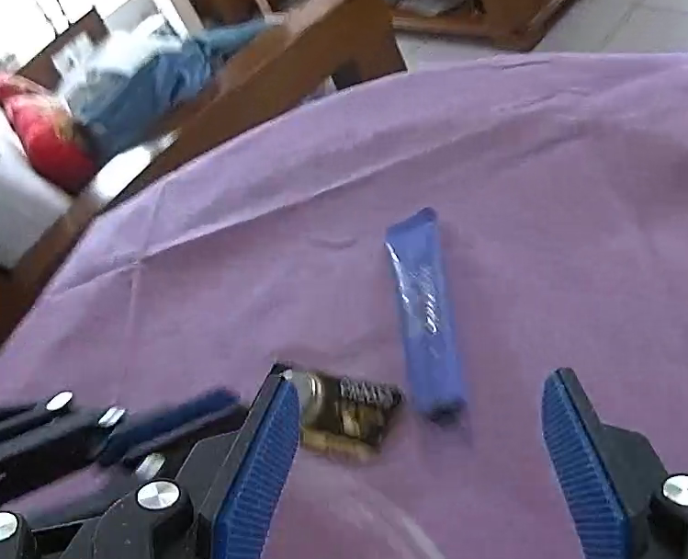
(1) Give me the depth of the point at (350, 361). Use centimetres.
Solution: 21.0
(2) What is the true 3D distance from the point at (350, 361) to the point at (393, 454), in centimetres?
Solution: 4.4
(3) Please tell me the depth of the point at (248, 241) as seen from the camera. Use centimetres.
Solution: 28.0
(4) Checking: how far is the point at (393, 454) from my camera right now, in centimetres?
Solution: 17.8
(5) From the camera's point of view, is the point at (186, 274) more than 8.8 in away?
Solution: yes
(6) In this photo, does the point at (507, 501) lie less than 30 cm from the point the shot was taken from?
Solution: yes
